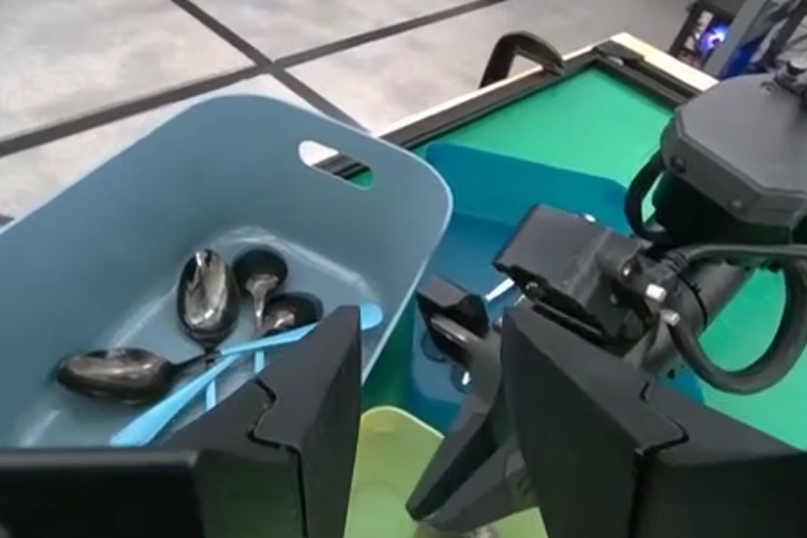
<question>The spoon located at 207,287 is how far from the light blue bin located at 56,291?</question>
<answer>About 0.096 m, straight-line.</answer>
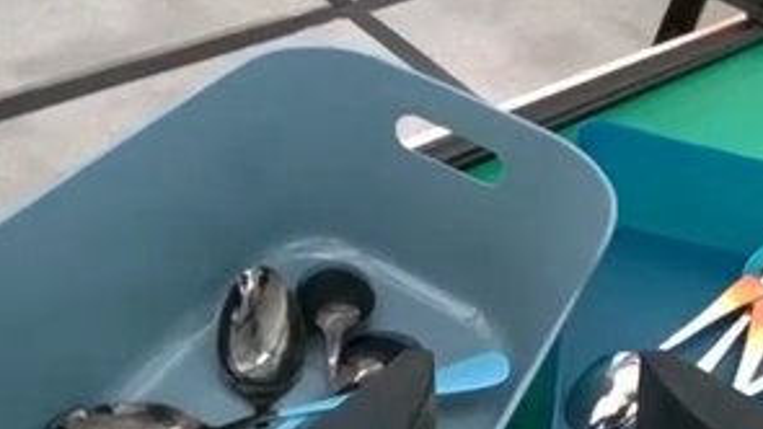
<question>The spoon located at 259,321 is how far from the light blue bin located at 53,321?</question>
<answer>About 0.096 m, straight-line.</answer>
